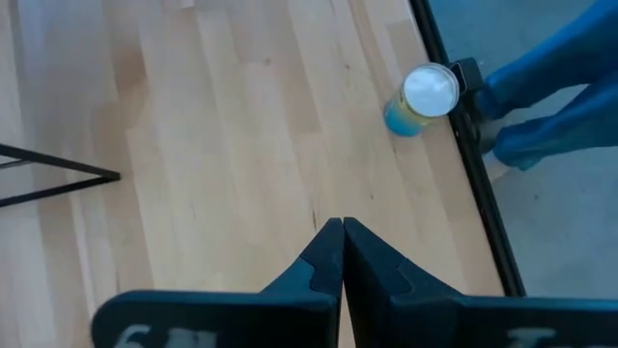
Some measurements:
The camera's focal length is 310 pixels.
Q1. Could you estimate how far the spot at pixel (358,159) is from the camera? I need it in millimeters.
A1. 458 mm.

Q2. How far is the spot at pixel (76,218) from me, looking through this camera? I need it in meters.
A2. 0.443 m.

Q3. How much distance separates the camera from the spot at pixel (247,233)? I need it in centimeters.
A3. 44.3 cm.

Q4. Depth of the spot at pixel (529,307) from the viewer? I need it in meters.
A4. 0.035 m.

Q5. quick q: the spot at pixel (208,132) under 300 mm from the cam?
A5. No.

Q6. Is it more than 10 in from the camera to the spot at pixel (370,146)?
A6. Yes.

